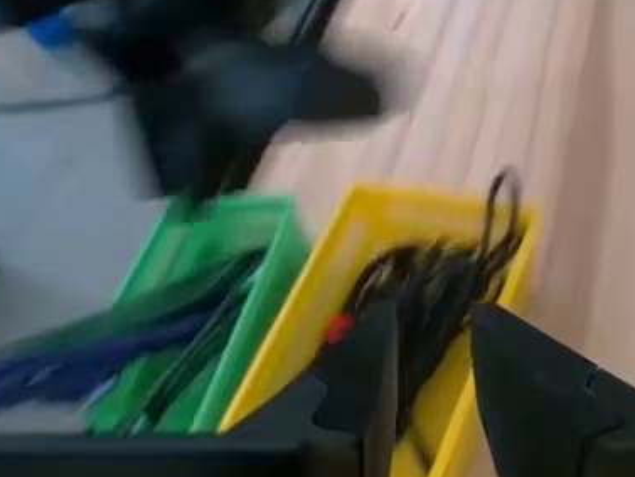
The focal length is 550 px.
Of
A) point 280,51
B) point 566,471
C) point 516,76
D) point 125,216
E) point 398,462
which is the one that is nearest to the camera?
point 566,471

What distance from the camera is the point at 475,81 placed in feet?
1.27

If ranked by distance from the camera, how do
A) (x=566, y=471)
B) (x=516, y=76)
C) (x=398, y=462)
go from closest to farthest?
(x=566, y=471), (x=398, y=462), (x=516, y=76)

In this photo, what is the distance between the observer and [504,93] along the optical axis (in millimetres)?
365

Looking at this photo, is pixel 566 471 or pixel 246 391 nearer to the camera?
pixel 566 471

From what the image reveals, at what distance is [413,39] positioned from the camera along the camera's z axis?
0.45 m

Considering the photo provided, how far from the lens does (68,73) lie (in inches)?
128.52

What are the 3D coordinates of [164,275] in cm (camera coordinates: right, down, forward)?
(-10.2, 2.5, 38.4)

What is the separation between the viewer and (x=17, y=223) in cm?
256.7

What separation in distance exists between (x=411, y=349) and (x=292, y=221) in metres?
0.11

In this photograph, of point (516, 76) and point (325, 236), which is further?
point (516, 76)

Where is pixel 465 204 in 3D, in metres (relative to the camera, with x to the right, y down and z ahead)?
(0.074, -0.017, 0.264)

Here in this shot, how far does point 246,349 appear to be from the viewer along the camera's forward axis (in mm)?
296

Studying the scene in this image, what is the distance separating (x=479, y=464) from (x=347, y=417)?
0.22 m

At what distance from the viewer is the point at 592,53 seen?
34.3cm

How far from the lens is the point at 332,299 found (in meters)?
0.30

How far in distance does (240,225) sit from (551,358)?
12.93 inches

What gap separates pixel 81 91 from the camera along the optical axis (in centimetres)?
300.8

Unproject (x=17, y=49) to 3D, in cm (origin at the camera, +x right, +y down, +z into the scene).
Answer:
(-197.6, -125.7, 387.4)

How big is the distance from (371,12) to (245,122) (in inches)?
15.35

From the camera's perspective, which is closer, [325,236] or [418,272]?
[418,272]

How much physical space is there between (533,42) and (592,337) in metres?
0.23

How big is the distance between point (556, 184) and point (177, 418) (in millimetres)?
252
